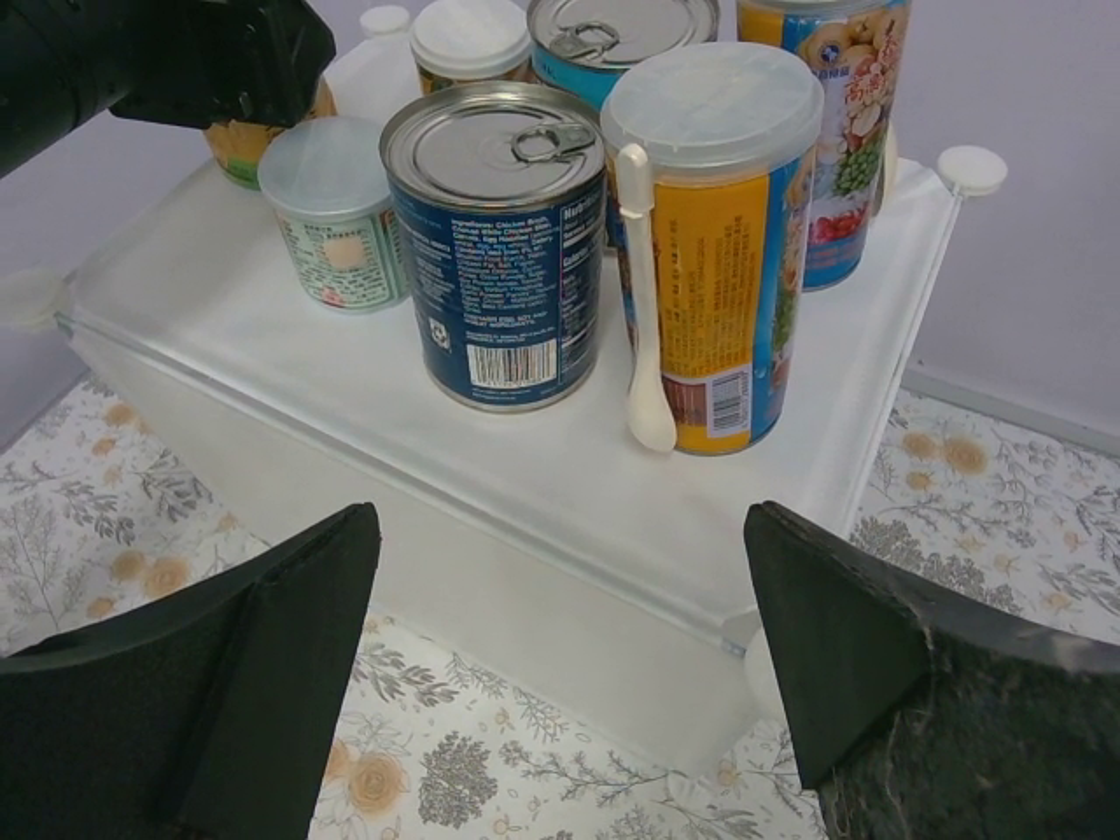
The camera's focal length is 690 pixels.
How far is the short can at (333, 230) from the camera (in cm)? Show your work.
True size ≈ 9.0 cm
Edges: (313, 118), (347, 309)
Size in the image = √((347 − 313)² + (309 − 118)²) = 194 px
Depth = focal length × true size / size in the image = 690 × 9.0 / 194 = 32.0 cm
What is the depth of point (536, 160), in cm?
25.1
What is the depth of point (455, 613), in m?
0.420
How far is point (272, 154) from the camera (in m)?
0.313
